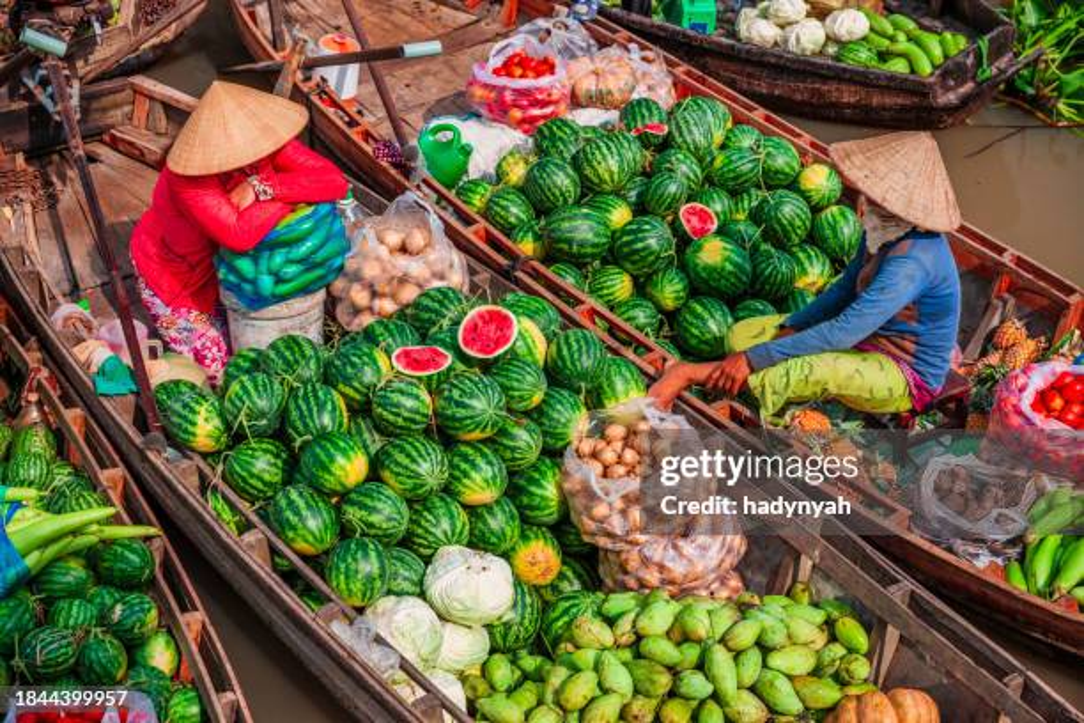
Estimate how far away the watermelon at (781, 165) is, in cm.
636.7
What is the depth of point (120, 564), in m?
4.37
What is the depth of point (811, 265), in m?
5.96
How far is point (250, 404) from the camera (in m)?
4.52
